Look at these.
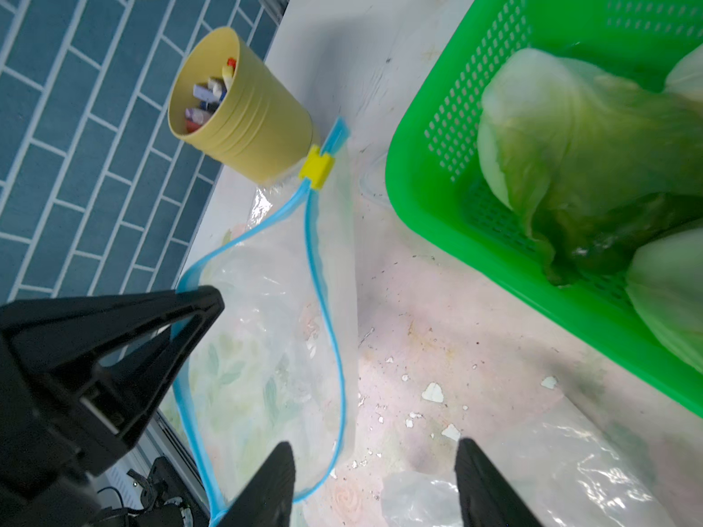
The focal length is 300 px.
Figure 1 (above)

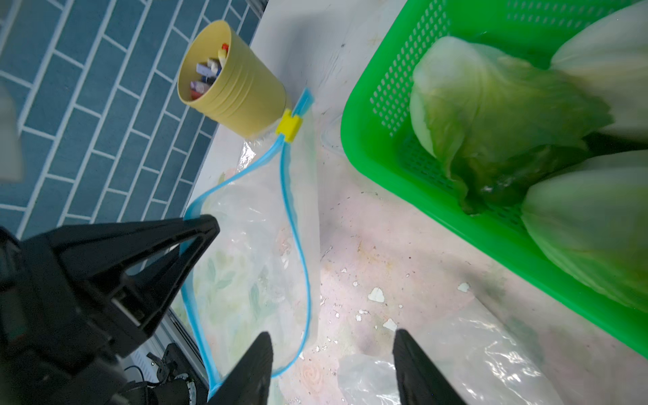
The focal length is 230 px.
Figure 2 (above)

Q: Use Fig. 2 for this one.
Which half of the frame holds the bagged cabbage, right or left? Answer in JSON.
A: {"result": "right"}
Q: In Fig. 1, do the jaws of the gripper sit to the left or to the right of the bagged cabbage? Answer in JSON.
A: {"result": "left"}
